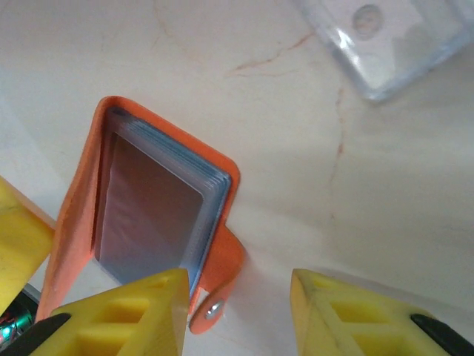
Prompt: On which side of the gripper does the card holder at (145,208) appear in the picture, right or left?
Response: left

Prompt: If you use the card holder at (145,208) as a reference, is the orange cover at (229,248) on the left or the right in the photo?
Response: right

